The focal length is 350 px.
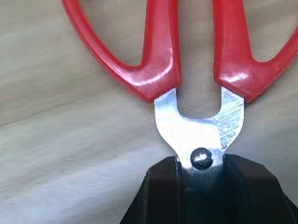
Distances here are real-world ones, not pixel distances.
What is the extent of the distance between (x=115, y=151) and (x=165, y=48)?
0.034 metres

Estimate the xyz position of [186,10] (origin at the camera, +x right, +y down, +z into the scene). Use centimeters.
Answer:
(1.2, -3.2, 11.4)

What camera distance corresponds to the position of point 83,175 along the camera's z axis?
0.106m

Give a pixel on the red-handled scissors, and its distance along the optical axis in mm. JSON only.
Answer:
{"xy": [164, 18], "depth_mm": 104}

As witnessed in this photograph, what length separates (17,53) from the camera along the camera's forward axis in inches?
4.59

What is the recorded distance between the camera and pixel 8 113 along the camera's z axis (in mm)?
112

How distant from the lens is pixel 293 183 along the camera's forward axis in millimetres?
100

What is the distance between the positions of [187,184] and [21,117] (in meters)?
0.056

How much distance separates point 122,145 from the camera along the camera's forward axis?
0.107 m

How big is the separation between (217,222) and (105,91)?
0.052m

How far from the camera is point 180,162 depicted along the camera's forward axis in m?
0.095

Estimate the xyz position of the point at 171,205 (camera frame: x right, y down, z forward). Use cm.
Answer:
(0.5, 1.9, 7.0)

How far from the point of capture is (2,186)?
0.352 feet

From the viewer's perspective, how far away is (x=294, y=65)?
0.108 meters

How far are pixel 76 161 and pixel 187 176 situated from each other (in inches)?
1.37
